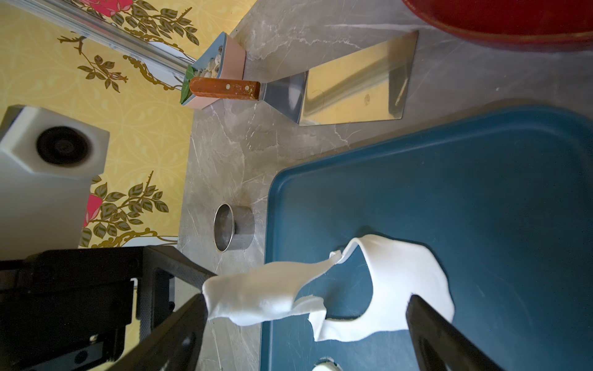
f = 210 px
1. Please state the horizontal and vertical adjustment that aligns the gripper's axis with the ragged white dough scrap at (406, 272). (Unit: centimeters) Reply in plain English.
To line the gripper up with the ragged white dough scrap at (406, 272) in its own frame, it should move 7.3 centimeters right and 2.9 centimeters down.
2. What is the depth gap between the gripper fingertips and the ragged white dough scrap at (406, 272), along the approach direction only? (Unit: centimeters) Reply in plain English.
The gripper's remaining advance to be level with the ragged white dough scrap at (406, 272) is 4.6 centimeters.
